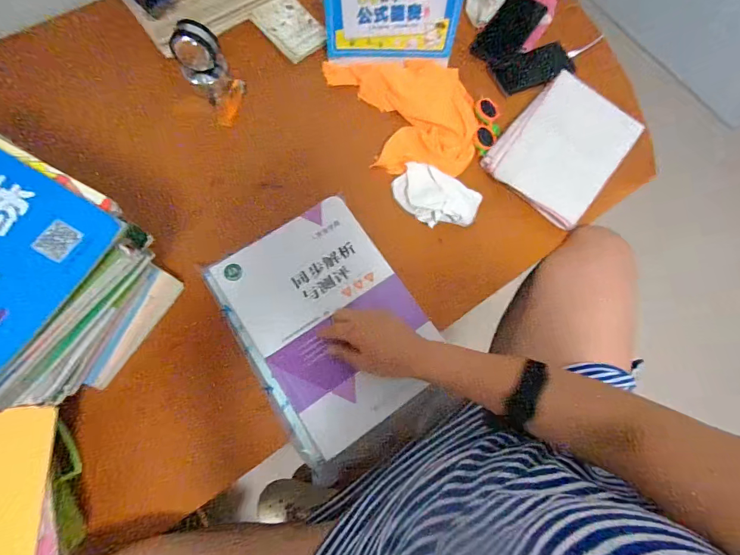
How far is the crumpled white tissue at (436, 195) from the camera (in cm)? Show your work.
Endpoints: (394, 178), (473, 221)
Actual span ~ 14.3 cm
Span in the image = sqrt((473 - 394)**2 + (221 - 178)**2) = 90 px
Focal length ~ 370 px
Distance from the camera = focal length * actual span / span in the image = 370 * 14.3 / 90 = 58.8 cm
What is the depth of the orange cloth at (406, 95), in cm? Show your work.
Endpoints: (327, 83), (462, 83)
Actual span ~ 23.0 cm
Span in the image = 462 - 327 = 135 px
Distance from the camera = focal length * actual span / span in the image = 370 * 23.0 / 135 = 63.0 cm
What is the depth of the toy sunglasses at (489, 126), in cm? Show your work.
Endpoints: (481, 98), (486, 153)
Actual span ~ 9.4 cm
Span in the image = sqrt((486 - 481)**2 + (153 - 98)**2) = 55 px
Distance from the camera = focal length * actual span / span in the image = 370 * 9.4 / 55 = 63.2 cm
